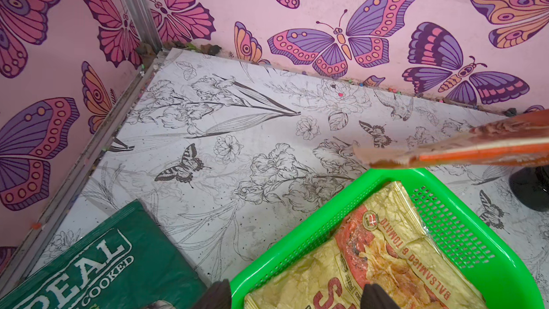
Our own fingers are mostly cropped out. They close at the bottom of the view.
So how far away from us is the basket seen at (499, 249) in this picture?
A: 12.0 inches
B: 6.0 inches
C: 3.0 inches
A
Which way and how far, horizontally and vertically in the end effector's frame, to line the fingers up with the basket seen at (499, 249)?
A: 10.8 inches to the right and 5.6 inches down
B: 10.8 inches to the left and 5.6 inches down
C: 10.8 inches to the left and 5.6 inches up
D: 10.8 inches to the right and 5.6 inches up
A
